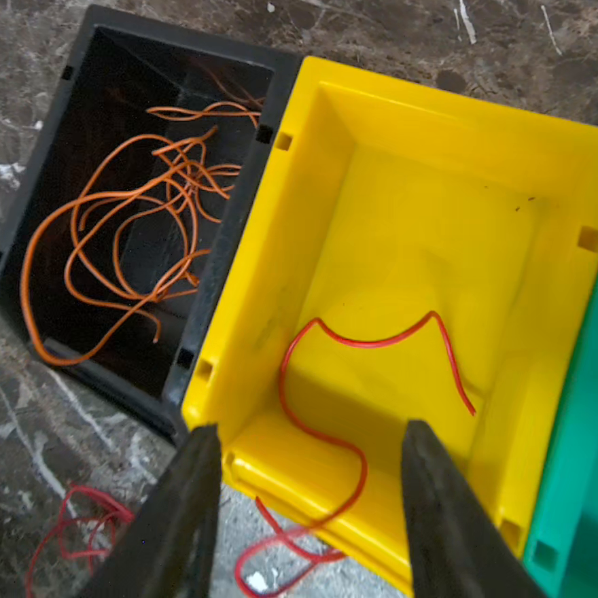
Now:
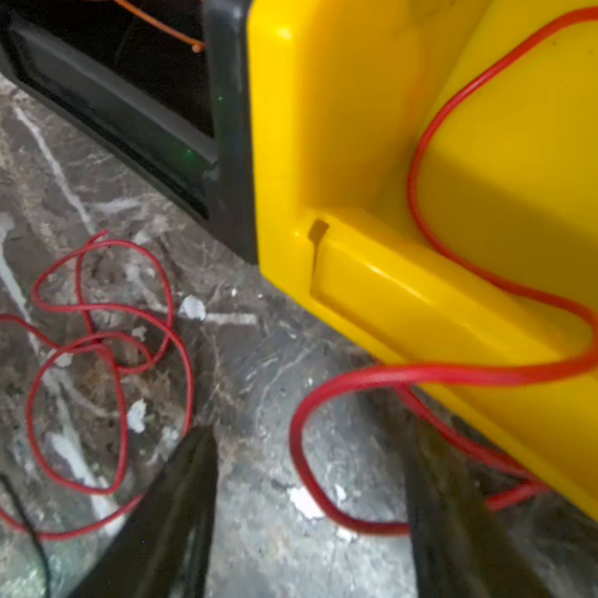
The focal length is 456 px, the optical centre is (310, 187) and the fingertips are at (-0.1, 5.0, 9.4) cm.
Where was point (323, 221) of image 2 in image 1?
[232, 453]
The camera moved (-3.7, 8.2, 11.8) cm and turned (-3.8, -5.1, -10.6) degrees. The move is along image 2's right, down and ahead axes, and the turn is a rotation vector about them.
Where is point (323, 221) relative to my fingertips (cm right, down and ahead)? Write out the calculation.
Match in image 1: (232, 453)
Lens distortion: small, but non-square pixels can throw off triangulation
Depth ≈ 9.2 cm
Right of the camera = (x - centre x) * depth / focal length = (323 - 310) * 9.2 / 456 = 0.3 cm
Down from the camera = (y - centre y) * depth / focal length = (221 - 187) * 9.2 / 456 = 0.7 cm
Offset = (right, down, depth) - fingertips = (0.3, 0.7, 9.2) - (-0.1, 5.0, 9.4) = (0.4, -4.3, -0.2) cm
Would closing now pinch that exact spot? no
